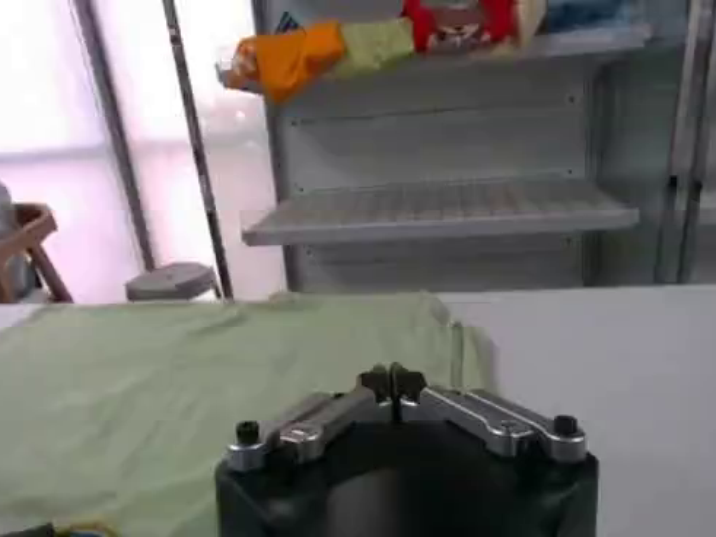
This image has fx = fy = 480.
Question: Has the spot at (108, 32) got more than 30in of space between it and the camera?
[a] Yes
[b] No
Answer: a

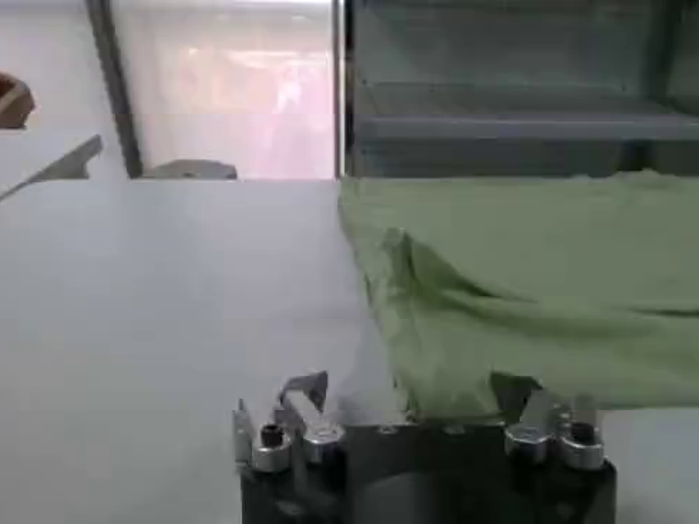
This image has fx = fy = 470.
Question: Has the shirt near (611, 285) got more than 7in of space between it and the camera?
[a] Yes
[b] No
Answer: a

